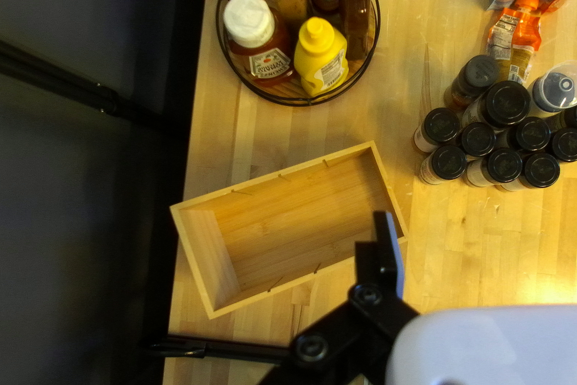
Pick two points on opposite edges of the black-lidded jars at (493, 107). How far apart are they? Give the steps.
Actual size ≈ 5.1 cm
Edges: (482, 94), (510, 126)
Size in pixels = √((510 − 482)² + (126 − 94)²) = 43 px
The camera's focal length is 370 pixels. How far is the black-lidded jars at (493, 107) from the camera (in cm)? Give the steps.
Depth = focal length × actual size / size in pixels = 370 × 5.1 / 43 = 43.9 cm
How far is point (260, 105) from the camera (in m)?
0.589
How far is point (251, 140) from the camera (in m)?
0.587
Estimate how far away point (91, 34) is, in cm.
58.8
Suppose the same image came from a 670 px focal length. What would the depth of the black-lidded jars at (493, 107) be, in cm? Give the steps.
Depth = focal length × actual size / size in pixels = 670 × 5.1 / 43 = 79.5 cm
